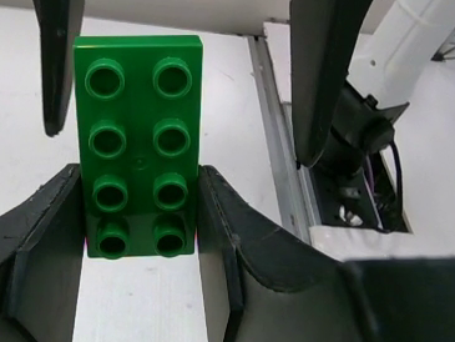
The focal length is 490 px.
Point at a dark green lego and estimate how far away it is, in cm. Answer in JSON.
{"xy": [136, 83], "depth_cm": 12.0}
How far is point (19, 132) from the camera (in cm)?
60.8
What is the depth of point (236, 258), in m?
0.079
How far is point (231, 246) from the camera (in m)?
0.085
